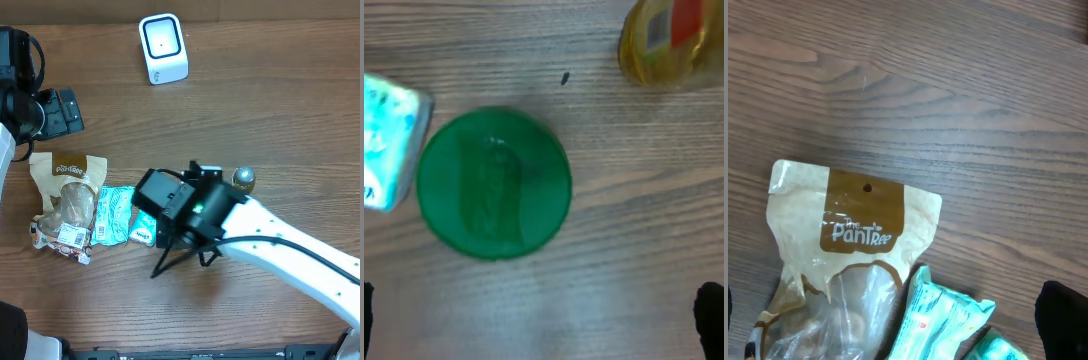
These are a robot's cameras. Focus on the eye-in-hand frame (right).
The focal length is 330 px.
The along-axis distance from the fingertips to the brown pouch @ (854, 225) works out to 141 mm.
